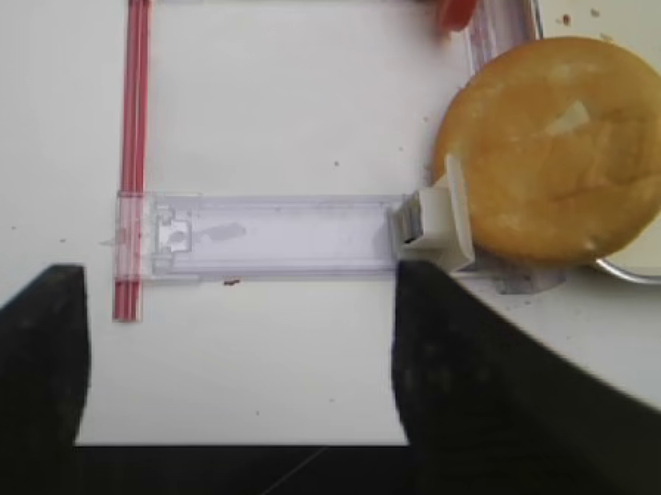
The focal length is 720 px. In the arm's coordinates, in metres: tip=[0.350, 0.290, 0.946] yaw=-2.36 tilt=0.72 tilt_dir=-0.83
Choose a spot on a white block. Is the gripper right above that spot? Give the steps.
White block: at (438, 229)
Going straight down, the gripper lands at: (219, 368)
Error right in the picture: about 0.083 m
Error up in the picture: about 0.048 m
Picture right, in the arm's axes = (cos(yaw), sin(yaw)) = (cos(-2.36), sin(-2.36)) = (-0.710, -0.704)
Picture up, in the arm's axes = (-sin(yaw), cos(yaw)) = (0.704, -0.710)
Move = error right * picture right + error up * picture up = 0.083 * (-0.710, -0.704) + 0.048 * (0.704, -0.710) = (-0.025, -0.093) m
Target = tip + move = (0.350, 0.290) + (-0.025, -0.093) = (0.325, 0.197) m
Distance to move = sqrt((-0.025)^2 + (-0.093)^2) = 0.096 m
Lined up (within 0.02 m)? 0.096 >= 0.02, so no
